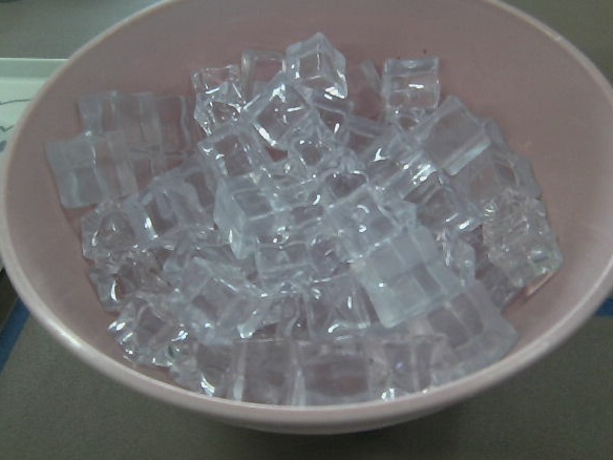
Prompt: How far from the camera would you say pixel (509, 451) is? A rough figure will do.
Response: Roughly 185 millimetres

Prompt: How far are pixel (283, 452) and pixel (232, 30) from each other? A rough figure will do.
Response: Roughly 189 millimetres

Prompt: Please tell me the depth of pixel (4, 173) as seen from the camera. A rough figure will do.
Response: Roughly 158 millimetres

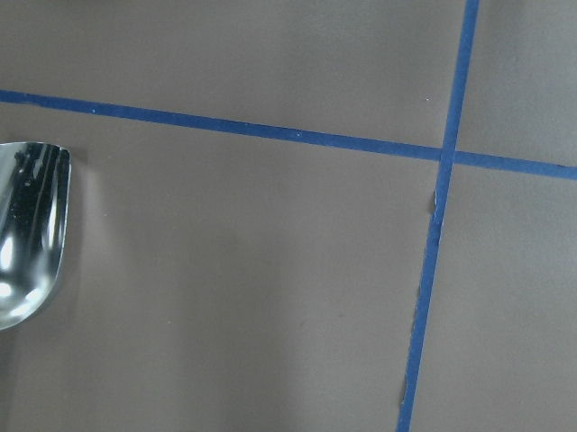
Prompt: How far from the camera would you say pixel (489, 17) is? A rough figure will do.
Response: Roughly 325 millimetres

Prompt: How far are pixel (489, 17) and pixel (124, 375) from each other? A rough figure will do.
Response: Roughly 415 millimetres

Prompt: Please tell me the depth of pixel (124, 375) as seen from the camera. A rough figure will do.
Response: Roughly 350 millimetres

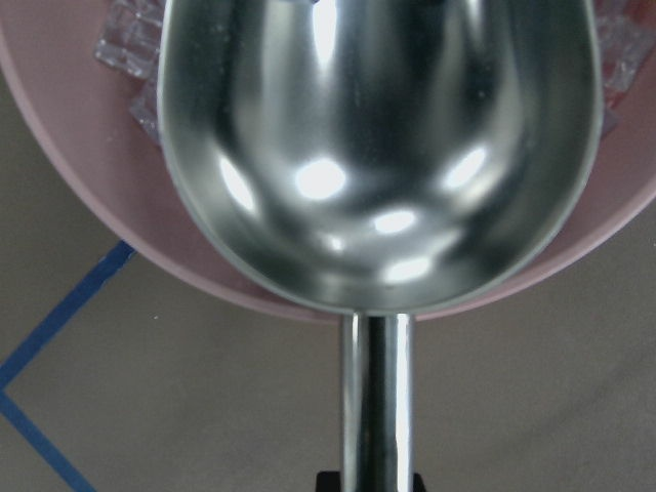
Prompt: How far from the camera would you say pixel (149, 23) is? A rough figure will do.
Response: Roughly 158 millimetres

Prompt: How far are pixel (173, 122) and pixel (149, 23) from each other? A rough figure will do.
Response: Roughly 64 millimetres

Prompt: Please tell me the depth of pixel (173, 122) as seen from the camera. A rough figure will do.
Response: Roughly 117 millimetres

